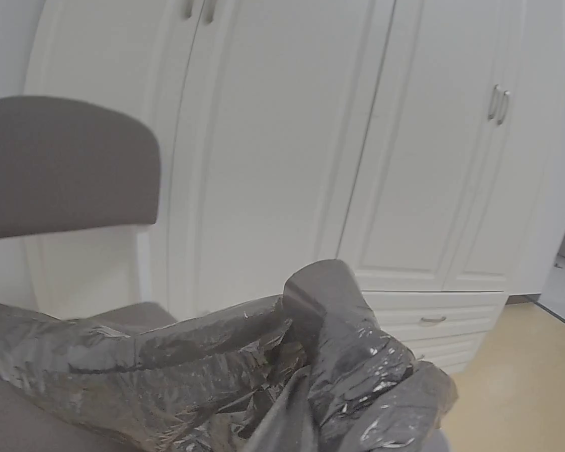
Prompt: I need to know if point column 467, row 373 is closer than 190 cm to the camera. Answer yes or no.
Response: yes

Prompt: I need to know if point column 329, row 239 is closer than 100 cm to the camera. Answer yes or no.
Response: yes

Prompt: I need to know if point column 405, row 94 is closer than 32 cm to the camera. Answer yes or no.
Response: no

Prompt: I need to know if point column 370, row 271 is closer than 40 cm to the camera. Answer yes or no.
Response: no

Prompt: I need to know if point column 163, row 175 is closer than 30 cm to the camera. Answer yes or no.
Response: no

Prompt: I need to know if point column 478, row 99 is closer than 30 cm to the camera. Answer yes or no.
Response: no

